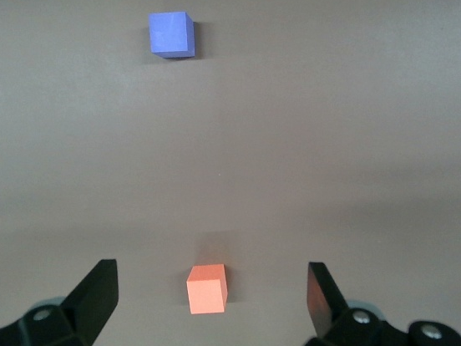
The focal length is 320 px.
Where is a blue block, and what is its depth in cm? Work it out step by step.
Position in the image: (170, 27)
Edges: (170, 13), (173, 57)
Apparent size = sqrt((173 - 170)^2 + (57 - 13)^2) = 44 px
Actual size ≈ 6.8 cm
Depth = focal length * actual size / apparent size = 320 * 6.8 / 44 = 49.5 cm
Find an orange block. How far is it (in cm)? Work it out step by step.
Position in the image: (205, 282)
Edges: (205, 265), (209, 313)
Apparent size = sqrt((209 - 205)^2 + (313 - 265)^2) = 48 px
Actual size ≈ 8.3 cm
Depth = focal length * actual size / apparent size = 320 * 8.3 / 48 = 55.3 cm
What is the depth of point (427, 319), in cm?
61.2
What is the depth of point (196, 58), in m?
0.571
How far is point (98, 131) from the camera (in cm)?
60.0
